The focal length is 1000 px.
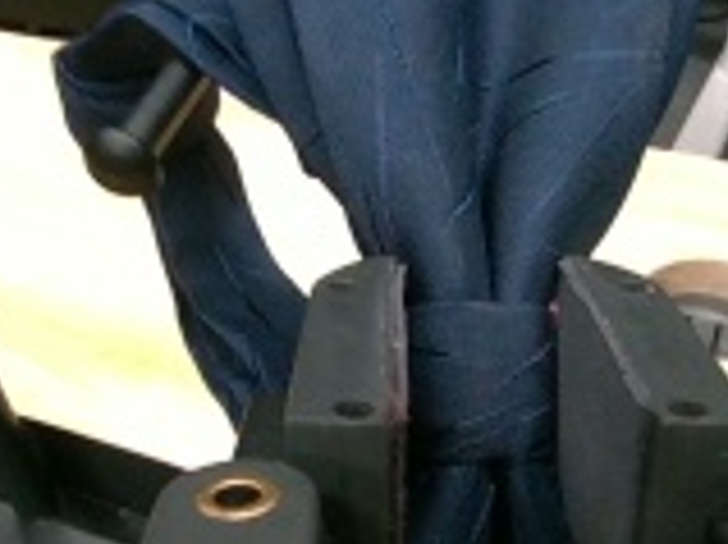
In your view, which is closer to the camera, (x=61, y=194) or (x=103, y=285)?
(x=103, y=285)

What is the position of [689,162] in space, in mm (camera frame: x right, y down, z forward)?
(129, -43, 391)

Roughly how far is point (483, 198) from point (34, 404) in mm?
242

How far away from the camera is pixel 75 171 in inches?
16.34

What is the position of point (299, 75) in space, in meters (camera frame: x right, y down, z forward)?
(-0.007, -0.023, 0.116)

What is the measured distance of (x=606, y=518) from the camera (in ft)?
0.28

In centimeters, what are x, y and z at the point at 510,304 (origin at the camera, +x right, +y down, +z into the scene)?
(1.6, 0.4, 10.9)

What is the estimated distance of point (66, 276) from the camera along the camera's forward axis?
366 millimetres

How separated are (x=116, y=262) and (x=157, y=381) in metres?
0.07

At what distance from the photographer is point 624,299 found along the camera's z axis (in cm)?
9.6

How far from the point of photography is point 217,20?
114 mm

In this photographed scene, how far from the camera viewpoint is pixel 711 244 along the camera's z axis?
353 millimetres

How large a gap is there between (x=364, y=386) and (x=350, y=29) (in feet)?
0.15

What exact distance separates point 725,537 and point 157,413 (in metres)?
0.26

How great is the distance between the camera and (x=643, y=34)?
0.378 feet

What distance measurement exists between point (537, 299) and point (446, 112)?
23 mm

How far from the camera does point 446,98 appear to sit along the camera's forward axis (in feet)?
0.37

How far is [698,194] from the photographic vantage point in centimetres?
37.6

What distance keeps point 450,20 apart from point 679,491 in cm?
6.1
